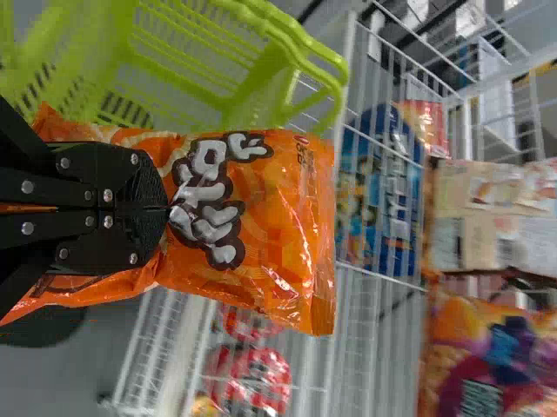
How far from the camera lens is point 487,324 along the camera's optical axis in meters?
0.34

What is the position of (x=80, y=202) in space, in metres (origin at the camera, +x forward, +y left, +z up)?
(0.120, 0.071, 0.001)

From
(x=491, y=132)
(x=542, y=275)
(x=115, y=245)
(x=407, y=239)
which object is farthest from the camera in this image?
(x=491, y=132)

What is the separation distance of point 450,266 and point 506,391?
12.9 centimetres

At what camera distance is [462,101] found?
55.6 centimetres

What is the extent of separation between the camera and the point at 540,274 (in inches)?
13.41

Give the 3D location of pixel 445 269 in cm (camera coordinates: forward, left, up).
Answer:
(39.1, -18.6, -7.3)

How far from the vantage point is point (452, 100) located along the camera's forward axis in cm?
56.0

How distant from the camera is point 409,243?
1.586ft

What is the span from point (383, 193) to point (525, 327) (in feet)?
0.79

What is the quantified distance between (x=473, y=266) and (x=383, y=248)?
5.14 inches

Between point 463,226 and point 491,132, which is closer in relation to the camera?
point 463,226

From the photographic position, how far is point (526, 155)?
1.18 metres

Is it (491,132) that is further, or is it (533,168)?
(491,132)

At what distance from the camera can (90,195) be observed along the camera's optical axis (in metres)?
0.12

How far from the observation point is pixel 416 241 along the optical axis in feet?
1.59

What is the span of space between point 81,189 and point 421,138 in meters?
0.49
